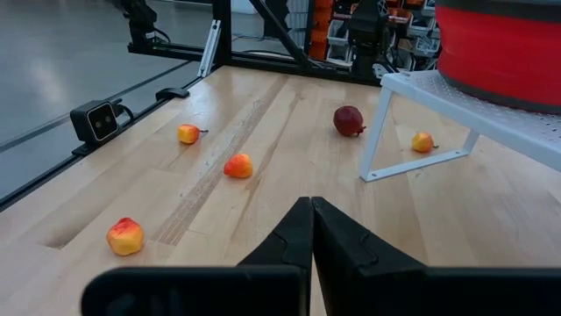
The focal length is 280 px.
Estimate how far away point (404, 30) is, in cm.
212.7
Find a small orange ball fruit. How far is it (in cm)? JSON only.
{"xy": [125, 233], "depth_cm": 24.1}
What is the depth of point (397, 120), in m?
0.535
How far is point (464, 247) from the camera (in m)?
0.285
